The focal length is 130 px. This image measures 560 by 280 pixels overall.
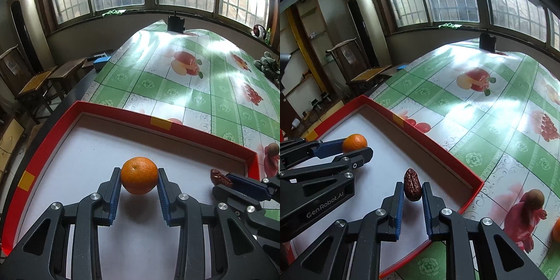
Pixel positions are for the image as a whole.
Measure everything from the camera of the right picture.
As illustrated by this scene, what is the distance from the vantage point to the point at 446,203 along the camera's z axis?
12.4 cm

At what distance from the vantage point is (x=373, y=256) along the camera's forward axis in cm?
4.2

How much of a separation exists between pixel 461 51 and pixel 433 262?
0.440 metres

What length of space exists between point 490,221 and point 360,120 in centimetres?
24.6

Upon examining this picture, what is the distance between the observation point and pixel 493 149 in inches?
6.40

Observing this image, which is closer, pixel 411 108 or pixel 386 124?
pixel 386 124

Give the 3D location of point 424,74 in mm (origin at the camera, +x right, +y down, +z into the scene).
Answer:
(14, -153, 281)

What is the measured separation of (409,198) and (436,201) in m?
0.031

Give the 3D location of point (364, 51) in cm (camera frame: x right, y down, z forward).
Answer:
(-68.3, -118.9, 135.0)

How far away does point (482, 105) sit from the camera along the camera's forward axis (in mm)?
225

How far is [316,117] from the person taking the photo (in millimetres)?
1261

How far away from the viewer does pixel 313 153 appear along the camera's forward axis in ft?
0.367

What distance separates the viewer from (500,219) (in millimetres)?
104

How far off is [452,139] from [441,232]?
137mm

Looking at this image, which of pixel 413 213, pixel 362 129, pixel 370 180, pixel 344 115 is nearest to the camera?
pixel 413 213

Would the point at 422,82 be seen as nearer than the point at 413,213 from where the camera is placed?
No

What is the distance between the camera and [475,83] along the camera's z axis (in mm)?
249
